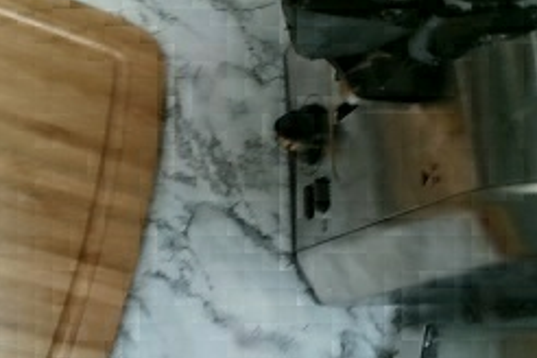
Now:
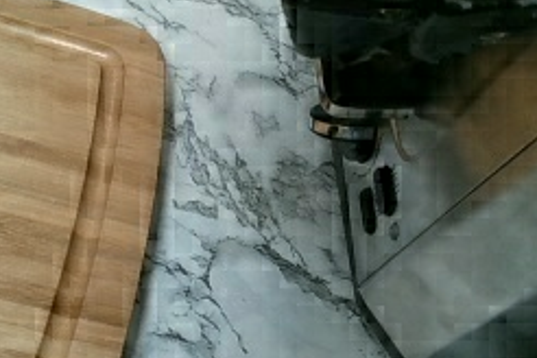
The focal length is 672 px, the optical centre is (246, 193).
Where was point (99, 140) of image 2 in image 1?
[112, 127]
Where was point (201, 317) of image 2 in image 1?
[181, 262]
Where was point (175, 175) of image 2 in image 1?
[166, 150]
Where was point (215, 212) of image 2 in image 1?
[194, 182]
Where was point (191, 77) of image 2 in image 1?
[181, 66]
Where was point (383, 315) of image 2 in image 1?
[311, 275]
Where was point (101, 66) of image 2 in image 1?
[113, 63]
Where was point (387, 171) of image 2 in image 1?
[325, 183]
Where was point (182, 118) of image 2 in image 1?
[172, 102]
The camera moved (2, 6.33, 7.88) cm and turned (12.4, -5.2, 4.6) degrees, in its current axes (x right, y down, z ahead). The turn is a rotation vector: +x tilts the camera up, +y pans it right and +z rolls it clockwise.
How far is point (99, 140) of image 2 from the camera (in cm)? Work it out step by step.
Same point in image 1: (112, 127)
Lens distortion: small
Corrected for the turn = (112, 127) rotated by (-12.4, 5.2, -4.6) degrees = (175, 281)
Disparity in y = 281 - 140 = 141 px
Pixels from centre = 281 - 193 = 88 px
Depth = (focal length × move down - pixels from centre × move ahead) / disparity = (672 × 6.33 - 88 × 7.88) / 141 = (4253.76 - 693.44) / 141 = 3560.32 / 141 = 25.3 cm
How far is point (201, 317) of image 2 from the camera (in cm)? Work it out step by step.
Same point in image 1: (181, 262)
Lens distortion: small
Corrected for the turn = (181, 262) rotated by (-12.4, 5.2, -4.6) degrees = (253, 417)
Disparity in y = 417 - 317 = 100 px
Pixels from centre = 417 - 193 = 224 px
Depth = (focal length × move down - pixels from centre × move ahead) / disparity = (672 × 6.33 - 224 × 7.88) / 100 = (4253.76 - 1765.12) / 100 = 2488.64 / 100 = 24.9 cm
